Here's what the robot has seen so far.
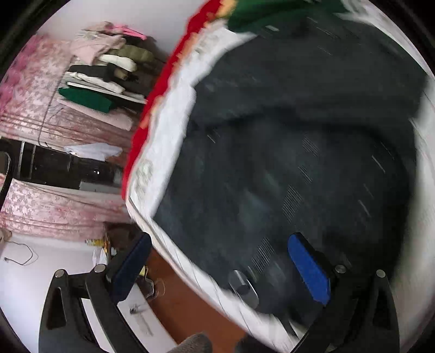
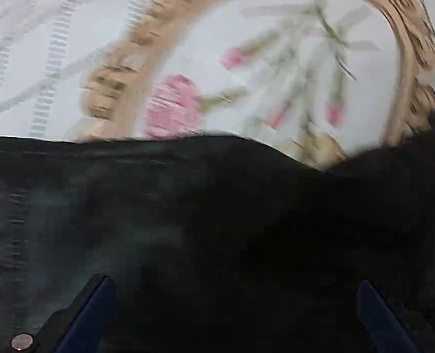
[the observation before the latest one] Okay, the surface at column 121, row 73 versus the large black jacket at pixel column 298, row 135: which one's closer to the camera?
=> the large black jacket at pixel column 298, row 135
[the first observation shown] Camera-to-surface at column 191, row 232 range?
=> 0.277 metres
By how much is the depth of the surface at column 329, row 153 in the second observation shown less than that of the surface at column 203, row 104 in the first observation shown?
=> 0.130 metres
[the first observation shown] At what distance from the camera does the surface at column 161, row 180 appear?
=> 0.432 metres
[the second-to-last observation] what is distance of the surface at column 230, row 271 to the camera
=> 0.208 metres
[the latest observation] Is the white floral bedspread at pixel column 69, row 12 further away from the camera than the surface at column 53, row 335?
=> yep
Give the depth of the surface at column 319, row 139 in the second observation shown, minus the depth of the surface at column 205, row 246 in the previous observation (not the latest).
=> -0.064 metres
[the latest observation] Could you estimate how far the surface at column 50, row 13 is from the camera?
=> 0.210 metres
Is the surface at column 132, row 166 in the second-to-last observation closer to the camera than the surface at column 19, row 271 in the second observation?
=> nope
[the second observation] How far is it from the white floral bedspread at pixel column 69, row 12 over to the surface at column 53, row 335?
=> 0.238 metres
